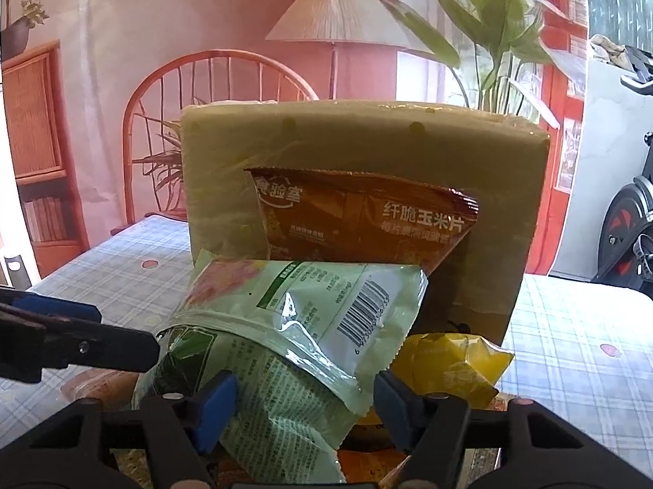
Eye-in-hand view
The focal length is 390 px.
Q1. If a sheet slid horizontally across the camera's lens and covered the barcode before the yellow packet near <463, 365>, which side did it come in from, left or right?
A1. Left

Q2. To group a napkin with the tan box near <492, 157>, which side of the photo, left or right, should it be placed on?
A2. Right

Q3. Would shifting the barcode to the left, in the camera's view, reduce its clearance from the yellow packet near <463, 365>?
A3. No

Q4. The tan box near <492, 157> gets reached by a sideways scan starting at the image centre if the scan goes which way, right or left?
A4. Right

